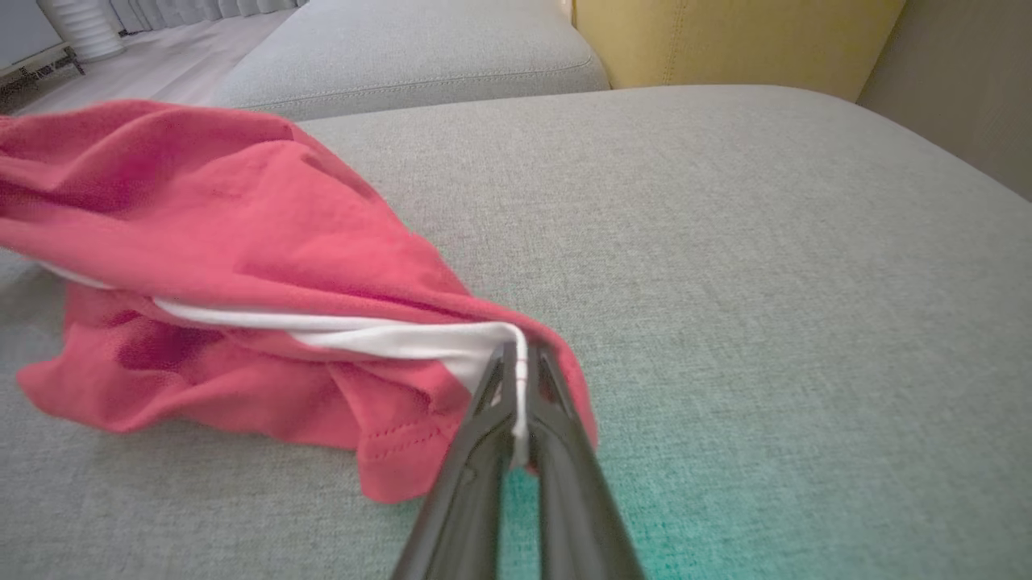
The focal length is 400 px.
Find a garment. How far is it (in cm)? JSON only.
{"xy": [274, 316], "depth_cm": 11.2}
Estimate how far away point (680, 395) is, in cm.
13.3
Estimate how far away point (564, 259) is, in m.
0.174
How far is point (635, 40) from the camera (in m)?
0.498
